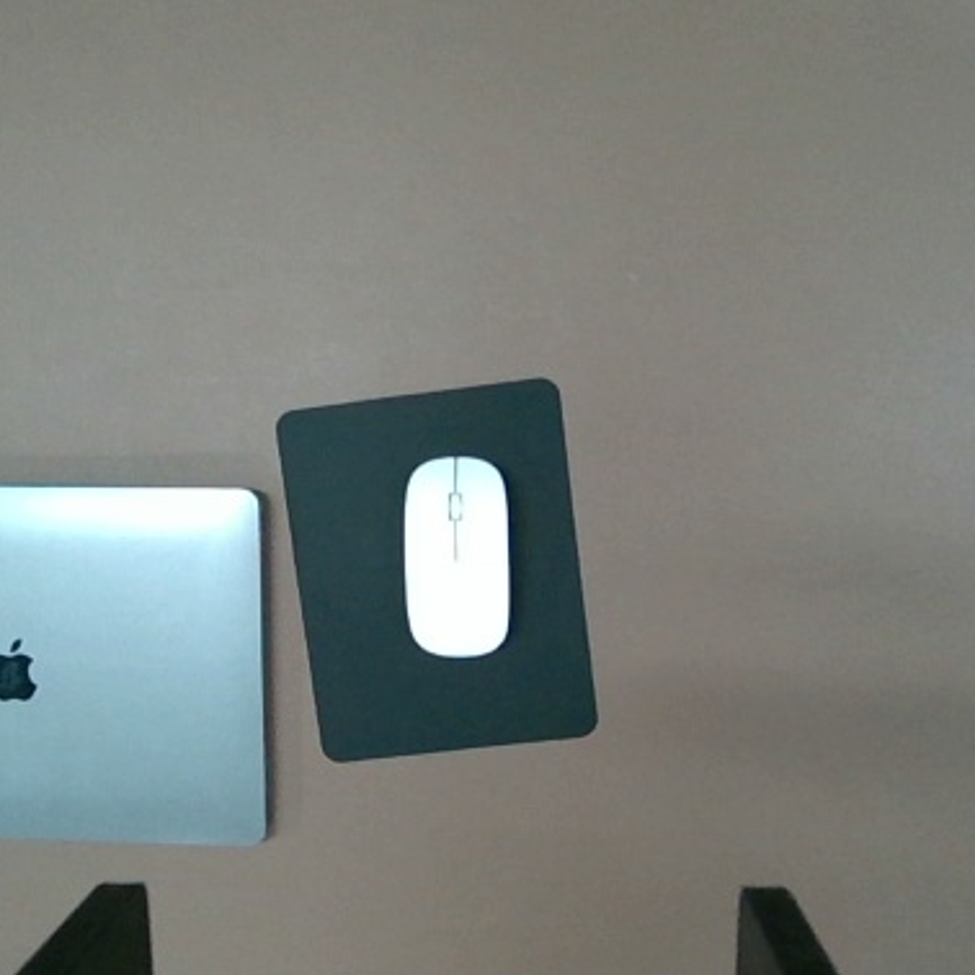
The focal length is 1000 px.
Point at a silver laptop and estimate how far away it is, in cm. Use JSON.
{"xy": [1, 659], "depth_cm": 58.5}
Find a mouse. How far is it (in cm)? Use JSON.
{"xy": [455, 524], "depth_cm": 55.7}
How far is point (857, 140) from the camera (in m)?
0.552
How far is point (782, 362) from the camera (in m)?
0.564
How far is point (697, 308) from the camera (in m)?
0.563
